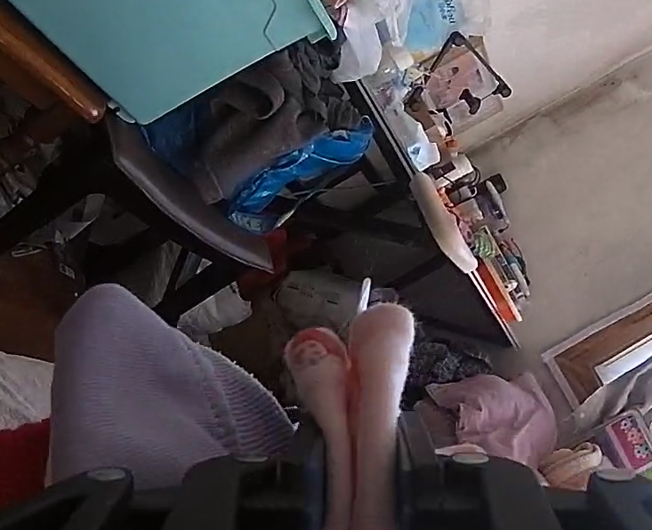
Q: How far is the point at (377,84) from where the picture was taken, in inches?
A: 49.0
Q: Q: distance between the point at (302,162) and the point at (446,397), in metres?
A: 0.692
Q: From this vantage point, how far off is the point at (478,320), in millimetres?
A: 1904
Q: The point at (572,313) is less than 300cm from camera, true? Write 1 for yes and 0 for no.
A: 1
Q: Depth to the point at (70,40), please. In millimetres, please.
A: 694
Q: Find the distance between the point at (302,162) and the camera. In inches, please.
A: 41.0
